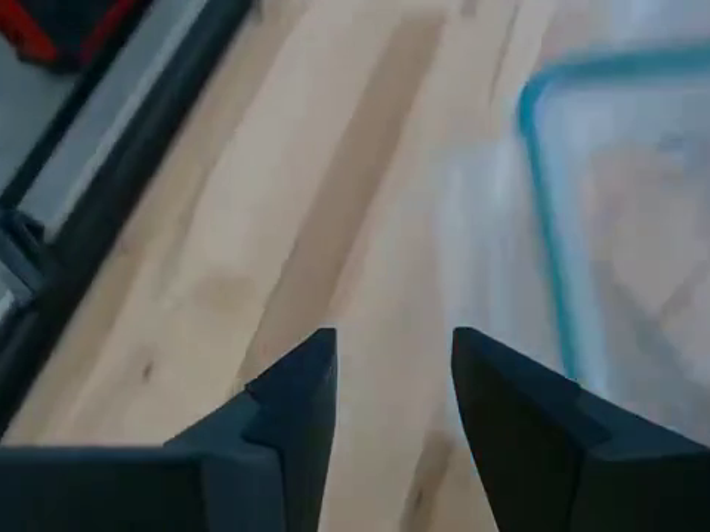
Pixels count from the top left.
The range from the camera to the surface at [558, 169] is 23.8 cm.
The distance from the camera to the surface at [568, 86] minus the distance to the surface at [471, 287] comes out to 3.5 cm.
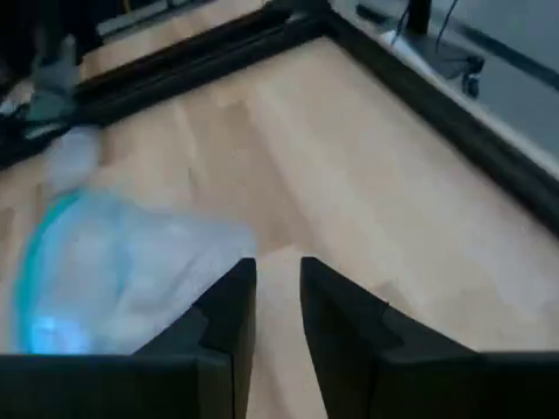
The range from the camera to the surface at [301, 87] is 35.3 cm.
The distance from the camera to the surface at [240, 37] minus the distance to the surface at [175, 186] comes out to 8.8 cm.
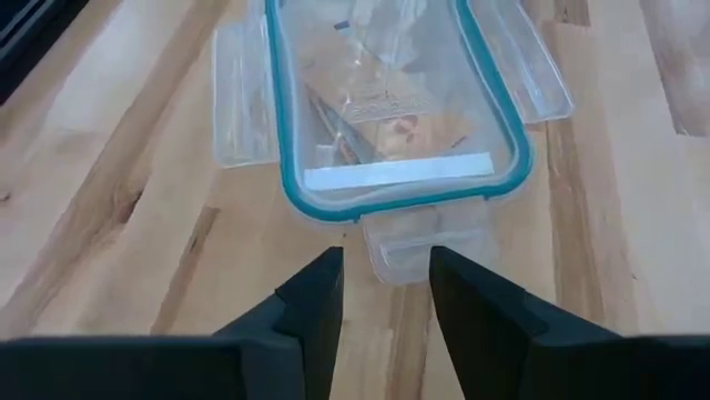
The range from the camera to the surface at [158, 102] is 27.5 cm.
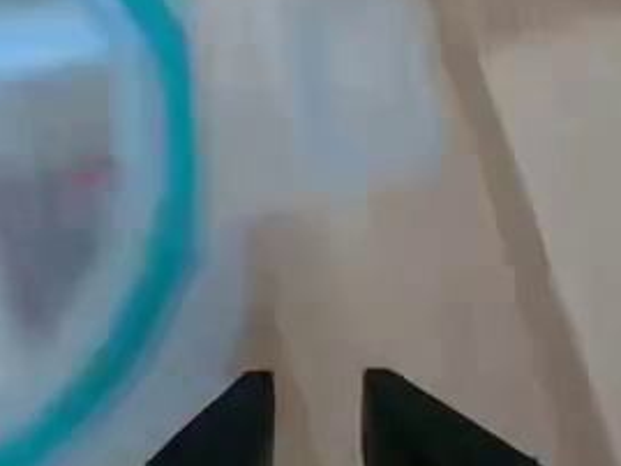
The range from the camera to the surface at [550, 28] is 19.0 cm.
